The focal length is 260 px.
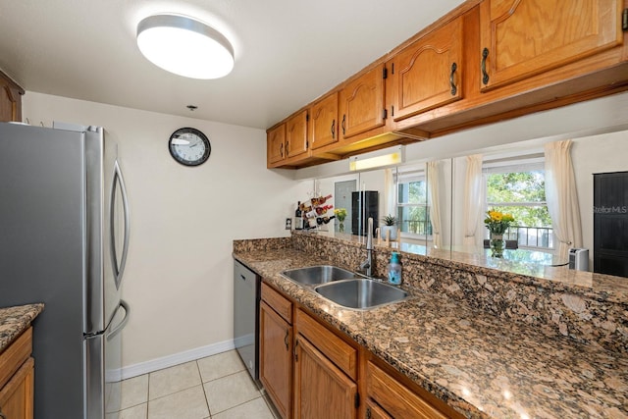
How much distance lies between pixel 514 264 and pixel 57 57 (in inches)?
103

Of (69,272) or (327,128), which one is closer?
(69,272)

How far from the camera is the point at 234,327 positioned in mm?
2605

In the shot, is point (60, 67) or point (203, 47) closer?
point (203, 47)

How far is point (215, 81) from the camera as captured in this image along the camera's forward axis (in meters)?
1.72

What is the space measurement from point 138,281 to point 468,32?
277cm

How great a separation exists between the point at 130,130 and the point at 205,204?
85cm

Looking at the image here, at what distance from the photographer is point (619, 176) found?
3.18 feet

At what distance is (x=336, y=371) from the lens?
1.14 m

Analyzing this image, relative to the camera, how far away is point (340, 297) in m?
1.67

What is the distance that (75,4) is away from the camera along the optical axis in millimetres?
1074

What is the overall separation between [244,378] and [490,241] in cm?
210

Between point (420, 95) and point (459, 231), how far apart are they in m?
0.82

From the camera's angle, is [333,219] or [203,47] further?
[333,219]

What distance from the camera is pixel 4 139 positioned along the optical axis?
118 centimetres

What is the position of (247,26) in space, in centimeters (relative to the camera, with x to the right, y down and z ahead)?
(-30, -84, 120)

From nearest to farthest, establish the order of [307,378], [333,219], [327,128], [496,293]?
[496,293], [307,378], [327,128], [333,219]

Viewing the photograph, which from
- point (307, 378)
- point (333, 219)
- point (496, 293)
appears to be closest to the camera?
point (496, 293)

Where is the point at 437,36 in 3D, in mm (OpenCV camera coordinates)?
(553, -776, 1181)

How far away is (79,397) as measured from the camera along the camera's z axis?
1.26 meters

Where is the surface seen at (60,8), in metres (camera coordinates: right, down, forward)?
(-1.05, -0.84, 1.09)

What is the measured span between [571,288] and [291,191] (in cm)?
240

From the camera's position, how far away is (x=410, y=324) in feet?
3.51
